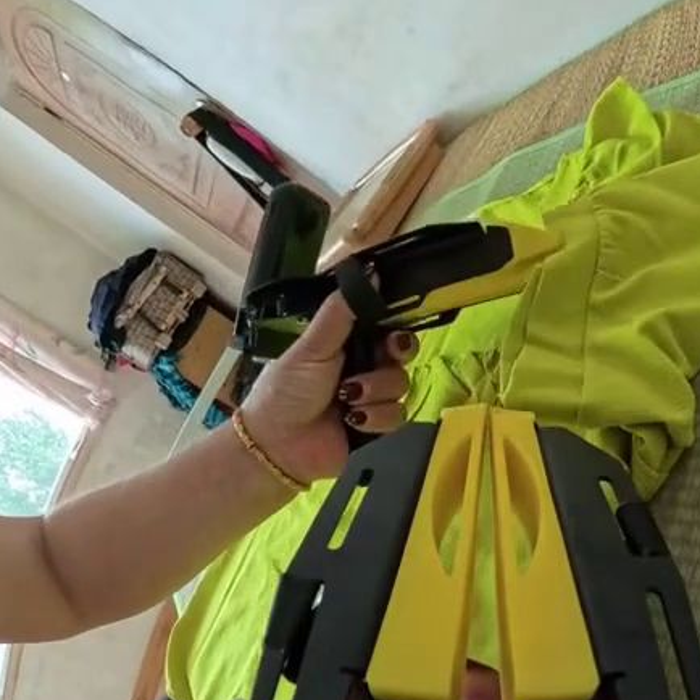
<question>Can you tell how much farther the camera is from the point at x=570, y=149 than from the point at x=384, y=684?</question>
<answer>about 40.5 centimeters</answer>
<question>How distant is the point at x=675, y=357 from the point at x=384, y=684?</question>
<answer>about 19.9 centimeters</answer>
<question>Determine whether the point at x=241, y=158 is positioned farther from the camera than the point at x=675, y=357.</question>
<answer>yes</answer>
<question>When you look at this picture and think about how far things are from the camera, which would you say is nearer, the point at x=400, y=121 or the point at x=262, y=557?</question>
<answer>the point at x=262, y=557</answer>
